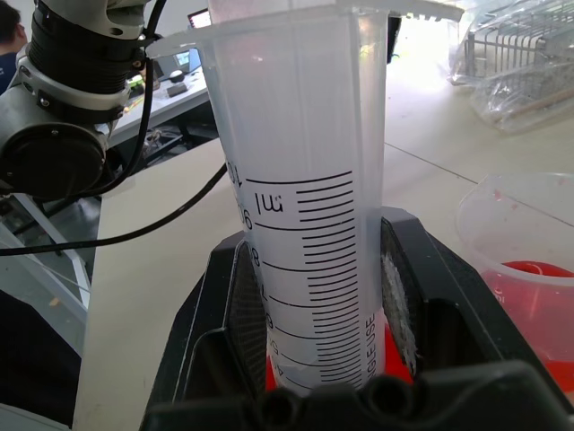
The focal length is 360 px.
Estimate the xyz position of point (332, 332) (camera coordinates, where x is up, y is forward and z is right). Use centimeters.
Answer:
(-2.8, 8.4, 1.2)

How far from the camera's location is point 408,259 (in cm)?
6.6

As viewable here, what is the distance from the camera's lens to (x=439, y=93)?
54.5 cm

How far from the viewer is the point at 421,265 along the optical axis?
2.54 inches

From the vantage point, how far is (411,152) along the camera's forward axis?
426 mm

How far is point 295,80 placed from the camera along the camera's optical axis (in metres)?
0.062

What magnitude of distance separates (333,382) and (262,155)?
6.2 centimetres

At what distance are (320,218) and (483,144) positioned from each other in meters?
0.407

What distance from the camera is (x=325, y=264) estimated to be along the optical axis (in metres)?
0.075

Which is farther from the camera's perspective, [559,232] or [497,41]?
[497,41]

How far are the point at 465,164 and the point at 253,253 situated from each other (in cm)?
36.4

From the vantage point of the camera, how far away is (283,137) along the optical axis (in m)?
0.065

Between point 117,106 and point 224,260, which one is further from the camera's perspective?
point 117,106

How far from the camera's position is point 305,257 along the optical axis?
0.074 metres

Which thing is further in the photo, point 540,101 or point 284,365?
point 540,101

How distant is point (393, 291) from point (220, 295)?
0.119ft

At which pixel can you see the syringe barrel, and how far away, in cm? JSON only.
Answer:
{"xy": [305, 189], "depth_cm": 6.8}

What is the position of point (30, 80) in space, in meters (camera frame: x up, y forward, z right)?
(0.079, 0.208, -0.149)
